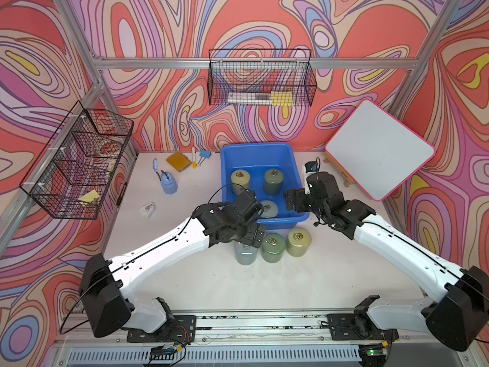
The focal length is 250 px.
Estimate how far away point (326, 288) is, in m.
0.827
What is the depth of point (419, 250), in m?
0.463
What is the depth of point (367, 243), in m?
0.526
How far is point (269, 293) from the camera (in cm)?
81.4
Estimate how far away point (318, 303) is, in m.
0.806
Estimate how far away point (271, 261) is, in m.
0.883
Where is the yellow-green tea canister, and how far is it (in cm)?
(299, 238), 83.6 cm
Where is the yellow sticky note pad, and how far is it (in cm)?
(180, 162), 117.3 cm
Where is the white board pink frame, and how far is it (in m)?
(378, 153), 1.143 m
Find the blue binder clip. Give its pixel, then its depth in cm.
(204, 154), 120.7 cm
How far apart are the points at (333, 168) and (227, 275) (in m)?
0.678
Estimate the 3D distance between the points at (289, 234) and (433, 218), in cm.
50.4
